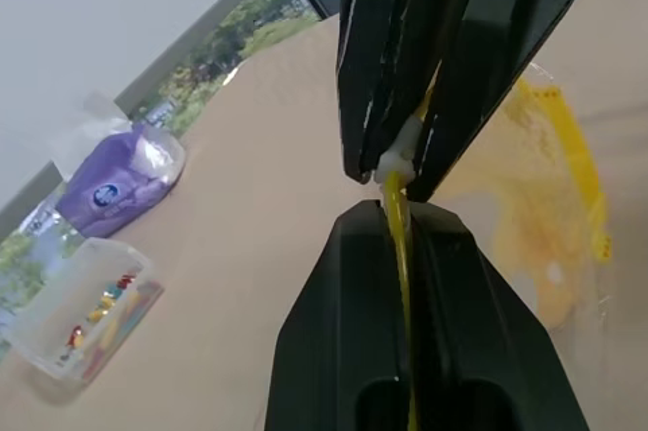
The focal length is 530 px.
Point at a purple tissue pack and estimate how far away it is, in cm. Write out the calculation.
Pixel: (131, 170)
Edge pixels: (74, 227), (167, 134)
Apparent size = √((167 - 74)² + (227 - 134)²) = 132 px
True size ≈ 13.7 cm
Distance = focal length · true size / apparent size = 530 · 13.7 / 132 = 55.0 cm
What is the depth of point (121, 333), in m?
0.37
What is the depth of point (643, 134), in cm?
22.9
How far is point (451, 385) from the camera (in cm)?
5.9
